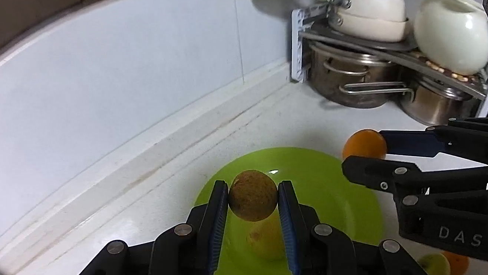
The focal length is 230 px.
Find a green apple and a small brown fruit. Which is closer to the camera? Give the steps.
Green apple: at (264, 239), depth ≈ 19.2 cm
Small brown fruit: at (254, 192), depth ≈ 11.1 cm
Compare the depths: 11.1 < 19.2
Closer to the camera: small brown fruit
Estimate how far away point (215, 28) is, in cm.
32.7
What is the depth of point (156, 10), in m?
0.25
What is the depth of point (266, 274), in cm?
19.8
